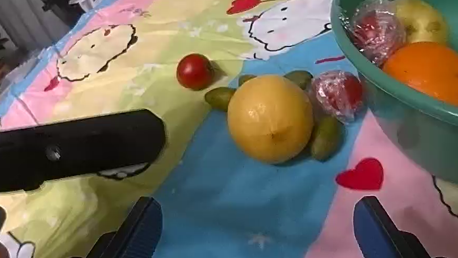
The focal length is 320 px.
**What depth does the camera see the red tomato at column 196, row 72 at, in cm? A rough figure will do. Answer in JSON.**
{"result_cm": 28}

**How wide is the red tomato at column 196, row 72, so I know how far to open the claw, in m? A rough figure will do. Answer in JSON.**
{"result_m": 0.03}

